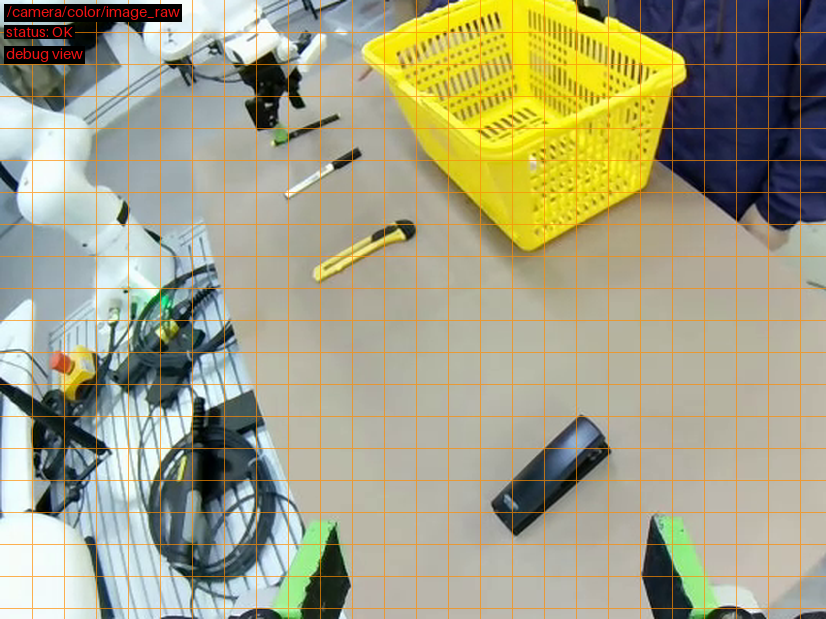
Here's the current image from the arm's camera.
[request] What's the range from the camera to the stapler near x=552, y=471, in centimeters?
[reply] 45.9
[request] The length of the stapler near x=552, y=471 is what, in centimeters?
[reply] 11.5
